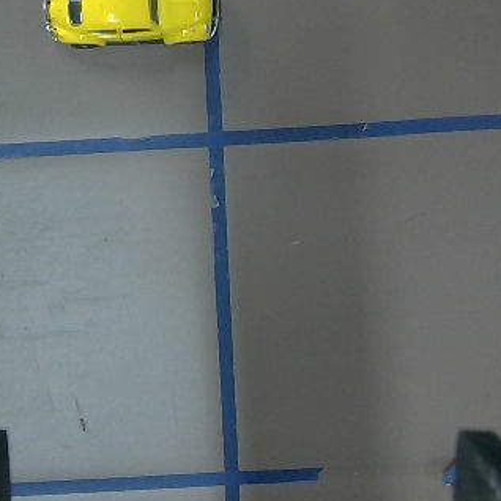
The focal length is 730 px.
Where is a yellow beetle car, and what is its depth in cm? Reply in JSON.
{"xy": [90, 8], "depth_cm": 45.0}
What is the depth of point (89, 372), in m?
0.512
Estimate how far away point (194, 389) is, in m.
0.512
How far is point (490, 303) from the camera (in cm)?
50.5
